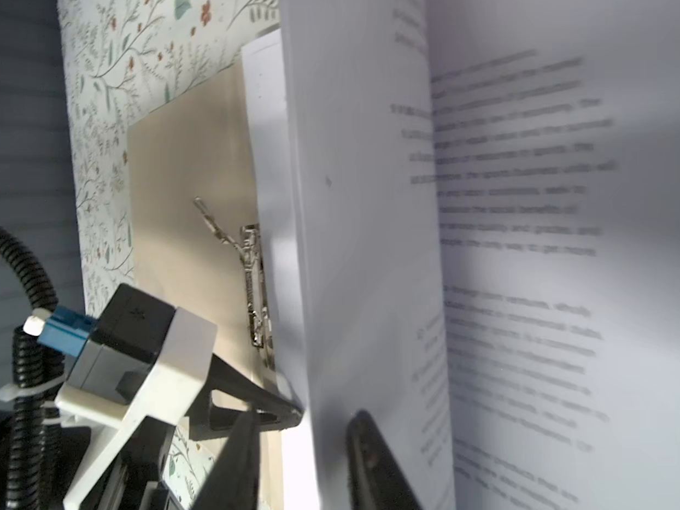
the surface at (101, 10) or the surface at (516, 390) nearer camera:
surface at (516, 390)
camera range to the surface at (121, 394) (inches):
5
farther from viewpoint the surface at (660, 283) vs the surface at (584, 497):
surface at (584, 497)
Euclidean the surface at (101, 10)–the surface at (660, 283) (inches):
23
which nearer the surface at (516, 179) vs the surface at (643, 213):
surface at (643, 213)
